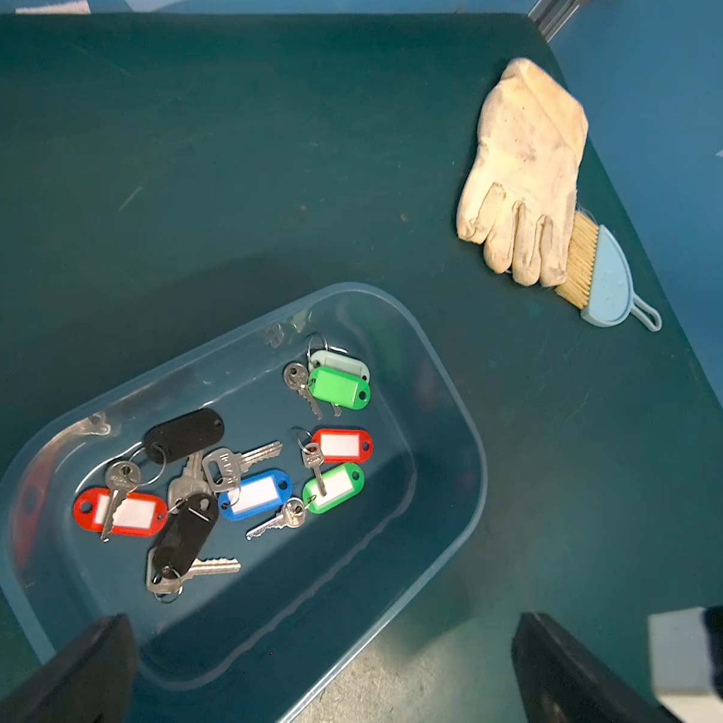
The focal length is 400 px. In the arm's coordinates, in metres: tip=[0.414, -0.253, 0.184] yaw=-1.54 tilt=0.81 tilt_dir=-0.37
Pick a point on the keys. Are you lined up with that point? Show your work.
Keys: pixel (255, 494)
Where the gripper would land if lowered vertically: (221, 540)
Error right in the picture ≈ 0.019 m
Error up in the picture ≈ 0.025 m
Picture right, in the arm's axes = (cos(yaw), sin(yaw)) = (cos(-1.54), sin(-1.54)) = (0.031, -1.000)
Picture up, in the arm's axes = (-sin(yaw), cos(yaw)) = (1.000, 0.031)
Move = error right × picture right + error up × picture up = 0.019 × (0.031, -1.000) + 0.025 × (1.000, 0.031) = (0.026, -0.018) m
New position = tip + move = (0.414, -0.253) + (0.026, -0.018) = (0.440, -0.271) m
Length of the move = √(0.026² + (-0.018)²) = 0.032 m
Lined up (within 0.02 m)? 0.032 ≥ 0.02, so no
